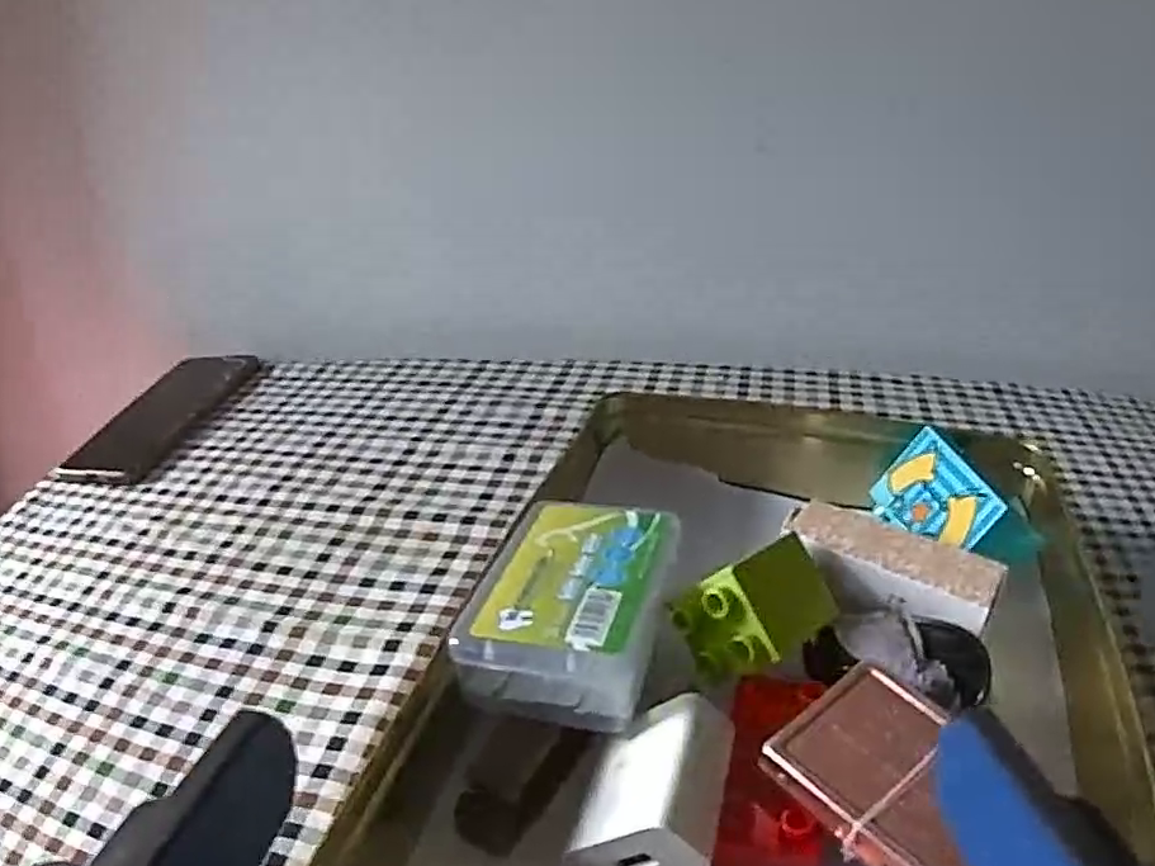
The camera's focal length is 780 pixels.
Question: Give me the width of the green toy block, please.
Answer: about 1.2 in

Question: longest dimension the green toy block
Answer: about 1.8 in

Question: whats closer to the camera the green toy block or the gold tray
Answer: the green toy block

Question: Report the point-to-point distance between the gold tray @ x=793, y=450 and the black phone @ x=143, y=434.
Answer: about 14.7 in

